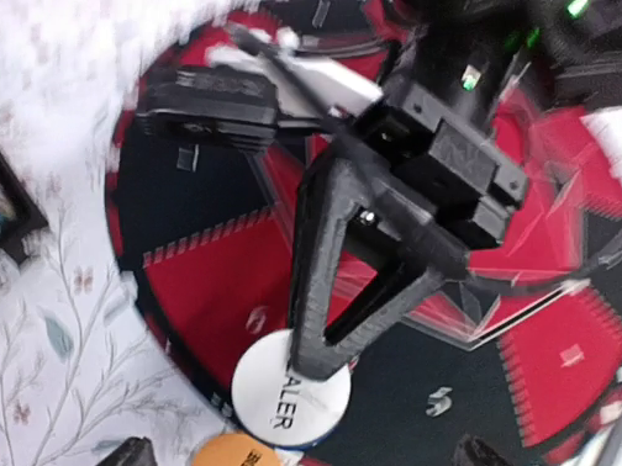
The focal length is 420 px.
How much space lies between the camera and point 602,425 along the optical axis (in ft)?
0.76

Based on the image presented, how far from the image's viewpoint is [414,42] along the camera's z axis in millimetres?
185

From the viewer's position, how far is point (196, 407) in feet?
0.67

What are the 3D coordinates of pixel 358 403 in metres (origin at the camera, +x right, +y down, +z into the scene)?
(0.027, 0.094, 0.219)

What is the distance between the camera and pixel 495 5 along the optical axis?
5.96 inches

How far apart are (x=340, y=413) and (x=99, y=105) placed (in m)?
0.28

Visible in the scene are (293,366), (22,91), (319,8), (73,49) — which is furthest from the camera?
(319,8)

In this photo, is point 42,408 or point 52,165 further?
point 52,165

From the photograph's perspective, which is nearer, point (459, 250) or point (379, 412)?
point (459, 250)

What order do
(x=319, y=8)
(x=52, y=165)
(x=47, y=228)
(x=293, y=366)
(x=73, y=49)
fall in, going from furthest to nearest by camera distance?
(x=319, y=8) > (x=73, y=49) > (x=52, y=165) > (x=47, y=228) > (x=293, y=366)

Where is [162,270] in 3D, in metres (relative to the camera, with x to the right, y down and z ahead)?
(-0.087, 0.022, 0.235)

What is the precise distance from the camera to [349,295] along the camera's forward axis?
9.80 inches

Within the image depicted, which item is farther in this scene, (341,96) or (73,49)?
(73,49)

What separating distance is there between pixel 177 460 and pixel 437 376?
6.12 inches

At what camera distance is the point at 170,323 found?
0.727ft

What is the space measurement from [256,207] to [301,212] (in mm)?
92

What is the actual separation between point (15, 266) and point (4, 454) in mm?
110

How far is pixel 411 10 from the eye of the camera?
0.551 ft

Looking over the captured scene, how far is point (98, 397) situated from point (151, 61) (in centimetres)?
26.6

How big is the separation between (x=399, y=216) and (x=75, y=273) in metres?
0.19

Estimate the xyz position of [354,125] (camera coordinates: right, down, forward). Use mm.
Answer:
(17, -42, 161)

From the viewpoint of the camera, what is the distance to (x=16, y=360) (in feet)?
0.64

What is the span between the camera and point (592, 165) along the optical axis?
36.5cm
